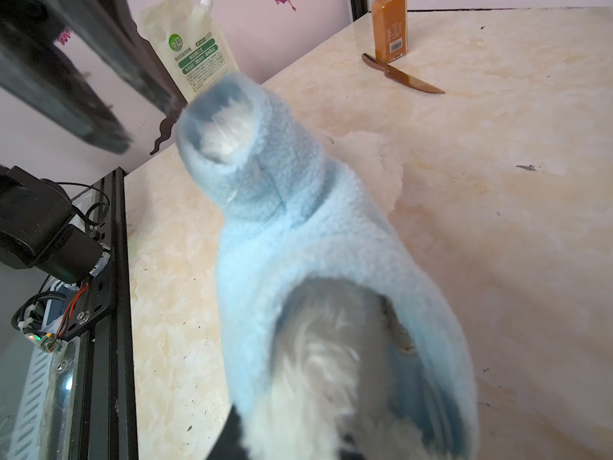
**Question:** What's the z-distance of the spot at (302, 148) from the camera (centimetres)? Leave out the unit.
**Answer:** 7.9

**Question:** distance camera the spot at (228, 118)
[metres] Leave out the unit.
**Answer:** 0.078

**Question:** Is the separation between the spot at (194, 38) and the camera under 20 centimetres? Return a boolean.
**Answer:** False

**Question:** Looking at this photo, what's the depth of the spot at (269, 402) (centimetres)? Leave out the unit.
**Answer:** 5.6

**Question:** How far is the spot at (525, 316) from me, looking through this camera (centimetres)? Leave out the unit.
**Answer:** 19.1

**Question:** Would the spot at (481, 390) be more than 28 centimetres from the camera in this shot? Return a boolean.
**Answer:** False

